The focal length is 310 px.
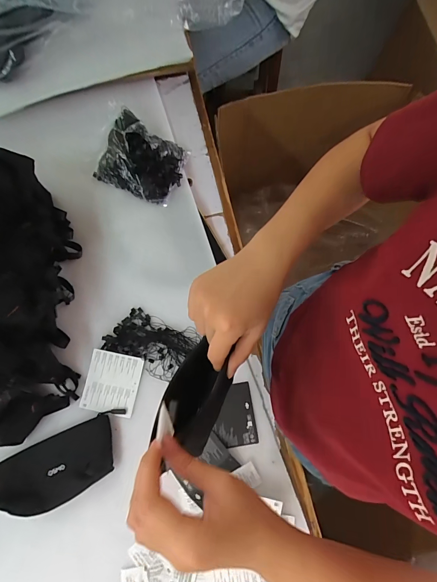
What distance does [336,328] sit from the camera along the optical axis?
0.295 metres

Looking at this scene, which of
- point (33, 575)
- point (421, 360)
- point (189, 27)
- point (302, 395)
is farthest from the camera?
point (189, 27)

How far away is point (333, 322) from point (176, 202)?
0.390 metres

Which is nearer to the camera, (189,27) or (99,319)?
(99,319)

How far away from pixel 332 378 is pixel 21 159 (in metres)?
0.548

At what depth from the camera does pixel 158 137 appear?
0.587m

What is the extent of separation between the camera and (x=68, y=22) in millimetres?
565

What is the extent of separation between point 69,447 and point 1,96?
65.8 centimetres

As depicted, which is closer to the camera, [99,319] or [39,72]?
[99,319]

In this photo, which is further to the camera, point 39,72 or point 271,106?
point 271,106

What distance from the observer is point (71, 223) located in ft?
1.902

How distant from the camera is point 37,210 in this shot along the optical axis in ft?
1.667

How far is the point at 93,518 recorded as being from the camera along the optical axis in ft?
1.614

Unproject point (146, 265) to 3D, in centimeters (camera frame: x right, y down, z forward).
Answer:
(-13.1, -4.7, 56.7)

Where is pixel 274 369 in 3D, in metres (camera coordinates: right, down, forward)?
(0.070, 0.098, 0.391)

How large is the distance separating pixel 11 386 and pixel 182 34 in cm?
69.2

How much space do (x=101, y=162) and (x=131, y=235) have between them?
0.158 m

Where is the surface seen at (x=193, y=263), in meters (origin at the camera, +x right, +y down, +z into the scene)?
(-0.045, -0.049, 0.567)

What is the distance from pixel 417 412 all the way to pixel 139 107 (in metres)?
0.614

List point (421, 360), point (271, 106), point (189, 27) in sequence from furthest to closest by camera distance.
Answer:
1. point (271, 106)
2. point (189, 27)
3. point (421, 360)

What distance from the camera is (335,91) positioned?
0.866 metres

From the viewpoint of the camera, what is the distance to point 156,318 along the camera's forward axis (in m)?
0.553

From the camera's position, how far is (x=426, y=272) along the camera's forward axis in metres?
0.207
